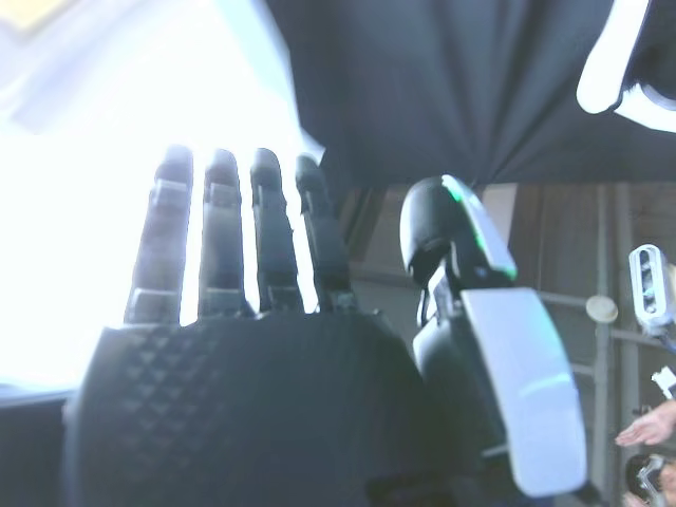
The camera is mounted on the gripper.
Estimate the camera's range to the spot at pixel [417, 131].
Approximately 0.875m.
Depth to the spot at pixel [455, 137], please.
Approximately 0.873m.
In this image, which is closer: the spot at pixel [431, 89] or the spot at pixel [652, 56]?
The spot at pixel [652, 56].
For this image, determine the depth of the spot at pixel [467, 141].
Approximately 0.878m.
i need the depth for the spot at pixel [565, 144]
Approximately 0.823m.
